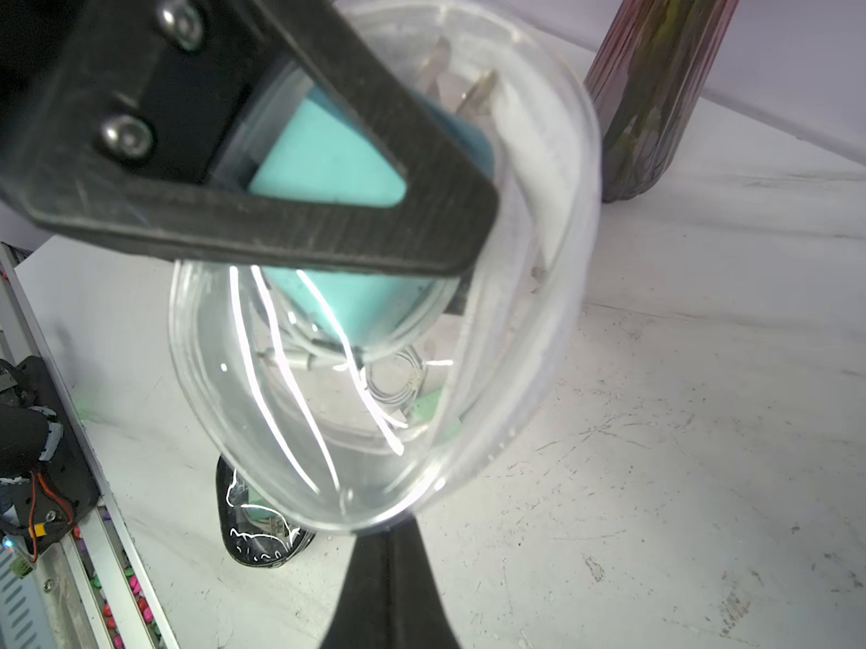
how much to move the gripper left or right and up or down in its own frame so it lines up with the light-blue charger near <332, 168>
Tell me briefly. The gripper should go 1.0 centimetres left and 8.1 centimetres up.
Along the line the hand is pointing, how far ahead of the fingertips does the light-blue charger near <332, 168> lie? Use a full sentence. In the pointing direction, the distance still to close between the jaws and the light-blue charger near <332, 168> is 0.8 centimetres.
